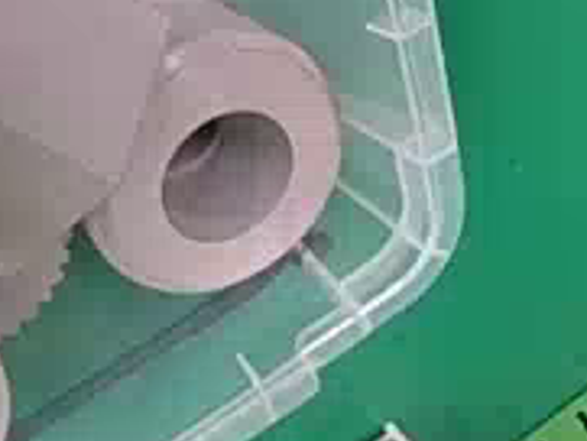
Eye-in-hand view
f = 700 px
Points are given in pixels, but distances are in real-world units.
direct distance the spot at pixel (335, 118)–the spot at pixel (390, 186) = 32 mm
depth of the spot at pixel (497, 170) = 489 mm
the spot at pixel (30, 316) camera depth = 280 mm
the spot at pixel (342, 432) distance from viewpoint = 541 mm
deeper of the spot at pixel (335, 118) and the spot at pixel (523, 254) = the spot at pixel (523, 254)
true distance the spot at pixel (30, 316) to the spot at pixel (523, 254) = 389 mm
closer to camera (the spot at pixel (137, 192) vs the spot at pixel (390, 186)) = the spot at pixel (137, 192)
